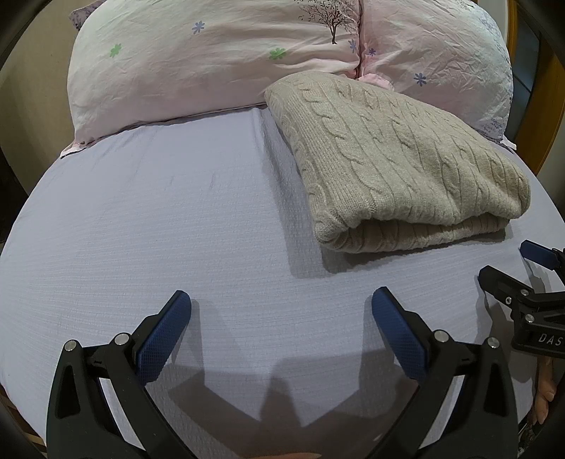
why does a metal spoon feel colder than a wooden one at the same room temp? Metal conducts heat away from your hand faster than wood does.
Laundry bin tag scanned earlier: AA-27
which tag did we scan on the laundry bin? AA-27
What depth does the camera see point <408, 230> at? About 14.2 cm from the camera.
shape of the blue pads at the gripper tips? rounded, elongated ovals
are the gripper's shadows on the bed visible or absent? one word visible
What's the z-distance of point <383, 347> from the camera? I'd say 11.7 cm.
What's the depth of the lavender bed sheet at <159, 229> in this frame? About 16.9 cm from the camera.
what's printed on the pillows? a tree and small flowers
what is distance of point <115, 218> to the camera 17.9 cm.
